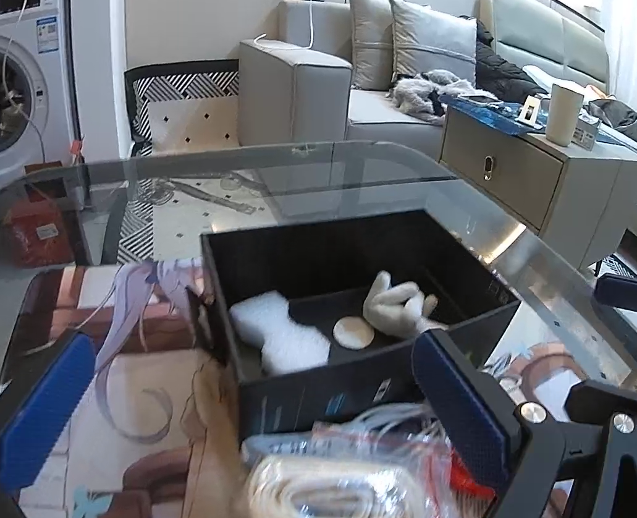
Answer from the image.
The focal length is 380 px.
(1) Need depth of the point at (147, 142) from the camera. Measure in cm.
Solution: 155.0 cm.
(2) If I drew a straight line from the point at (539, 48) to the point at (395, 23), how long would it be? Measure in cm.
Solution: 131.8 cm.
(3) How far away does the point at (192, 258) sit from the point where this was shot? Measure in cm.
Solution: 32.9 cm.
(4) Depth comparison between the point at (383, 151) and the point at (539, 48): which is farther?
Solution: The point at (539, 48).
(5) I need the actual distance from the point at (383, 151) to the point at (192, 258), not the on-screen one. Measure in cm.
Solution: 42.1 cm.
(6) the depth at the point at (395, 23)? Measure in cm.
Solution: 132.7 cm.
